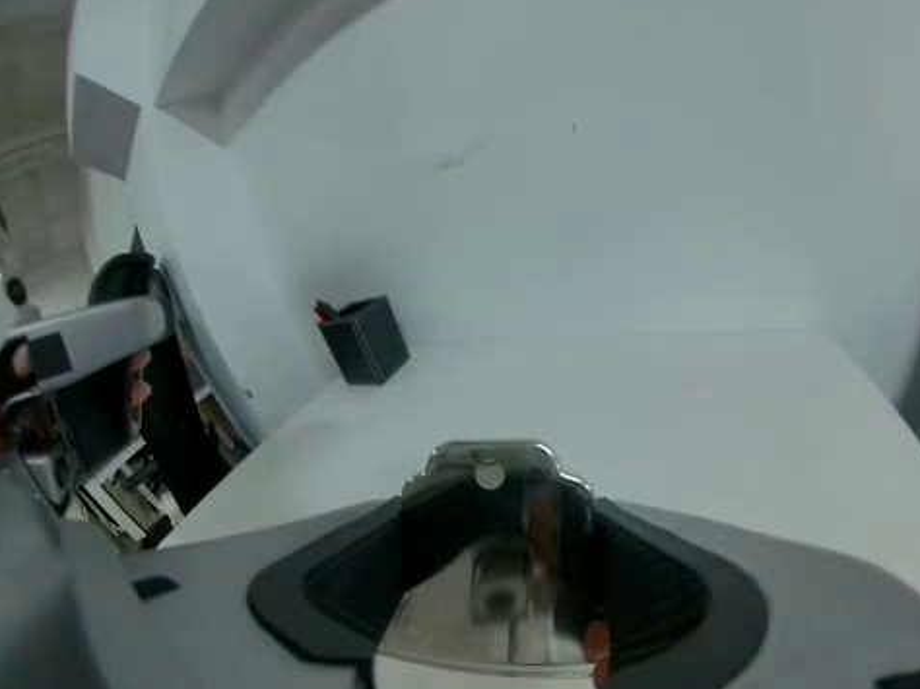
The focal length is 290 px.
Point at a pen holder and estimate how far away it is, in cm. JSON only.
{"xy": [367, 344], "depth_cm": 42.5}
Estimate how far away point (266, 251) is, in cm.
59.3
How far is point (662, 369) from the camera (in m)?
0.335
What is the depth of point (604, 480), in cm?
23.8
